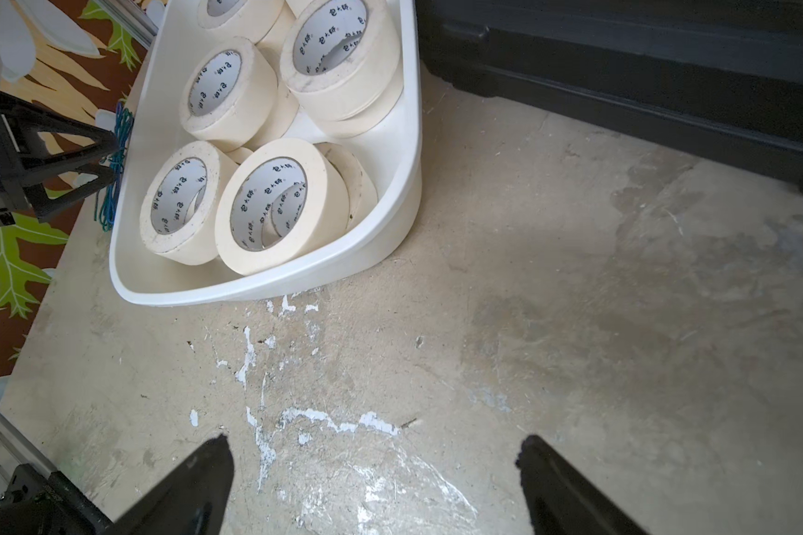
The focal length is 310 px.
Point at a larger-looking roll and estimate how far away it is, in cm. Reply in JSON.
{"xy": [231, 18], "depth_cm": 33.8}
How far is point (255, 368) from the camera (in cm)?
31.2
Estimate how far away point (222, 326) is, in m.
0.34
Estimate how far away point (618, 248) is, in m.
0.21
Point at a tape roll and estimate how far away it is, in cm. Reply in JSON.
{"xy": [197, 170], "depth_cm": 31.4}
